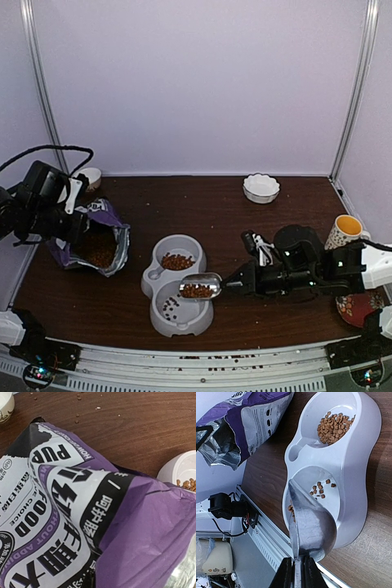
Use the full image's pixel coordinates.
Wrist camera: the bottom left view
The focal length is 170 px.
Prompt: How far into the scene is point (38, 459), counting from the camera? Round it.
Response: 6 in

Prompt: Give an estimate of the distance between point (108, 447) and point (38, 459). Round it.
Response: 9 in

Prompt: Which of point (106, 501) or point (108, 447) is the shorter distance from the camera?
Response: Point (106, 501)

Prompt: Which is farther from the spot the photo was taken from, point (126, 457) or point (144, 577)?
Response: Point (126, 457)

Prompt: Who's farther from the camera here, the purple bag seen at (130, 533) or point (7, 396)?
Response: Point (7, 396)

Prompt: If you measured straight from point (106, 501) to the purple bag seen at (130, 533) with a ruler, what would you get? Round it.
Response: 1 in

